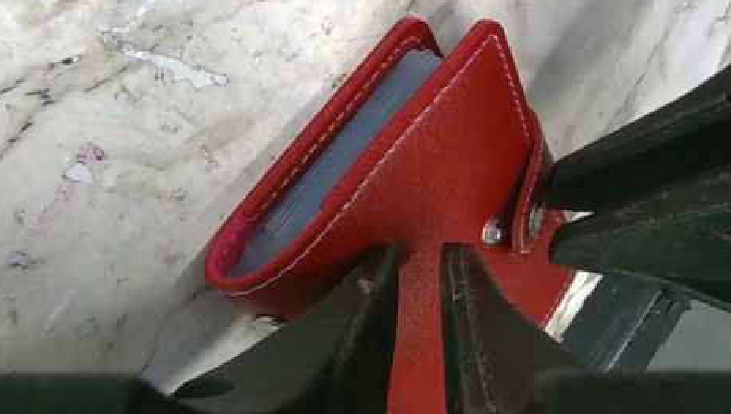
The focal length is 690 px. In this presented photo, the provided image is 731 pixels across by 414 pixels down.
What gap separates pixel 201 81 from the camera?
4.83 inches

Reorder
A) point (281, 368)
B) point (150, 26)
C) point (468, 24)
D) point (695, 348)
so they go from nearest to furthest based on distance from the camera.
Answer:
point (281, 368) → point (150, 26) → point (468, 24) → point (695, 348)

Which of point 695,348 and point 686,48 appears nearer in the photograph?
point 686,48

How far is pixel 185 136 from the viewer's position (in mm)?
125

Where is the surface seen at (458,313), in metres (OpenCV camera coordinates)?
(0.014, 0.016, 0.101)

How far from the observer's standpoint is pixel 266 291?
130 millimetres

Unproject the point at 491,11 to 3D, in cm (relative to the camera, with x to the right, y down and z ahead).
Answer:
(3.3, -5.1, 17.3)

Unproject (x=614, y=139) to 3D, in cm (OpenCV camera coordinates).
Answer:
(6.3, -1.7, 16.7)

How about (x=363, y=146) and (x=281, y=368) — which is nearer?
(x=281, y=368)

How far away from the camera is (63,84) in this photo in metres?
0.107

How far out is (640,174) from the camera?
0.169 meters

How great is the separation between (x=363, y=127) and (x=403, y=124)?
0.010 meters

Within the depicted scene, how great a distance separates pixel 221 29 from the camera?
0.399 ft

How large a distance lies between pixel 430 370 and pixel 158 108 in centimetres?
9.8

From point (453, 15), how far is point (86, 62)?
0.087 metres

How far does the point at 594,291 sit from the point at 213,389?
24.9cm

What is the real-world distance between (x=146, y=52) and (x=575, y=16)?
0.137m

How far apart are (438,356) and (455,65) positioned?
7.7 centimetres

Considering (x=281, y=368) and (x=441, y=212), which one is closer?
(x=281, y=368)

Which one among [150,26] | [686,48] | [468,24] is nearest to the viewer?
[150,26]

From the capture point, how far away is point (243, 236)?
0.448 ft

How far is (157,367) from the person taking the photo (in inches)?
5.48

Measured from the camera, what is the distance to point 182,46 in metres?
0.118
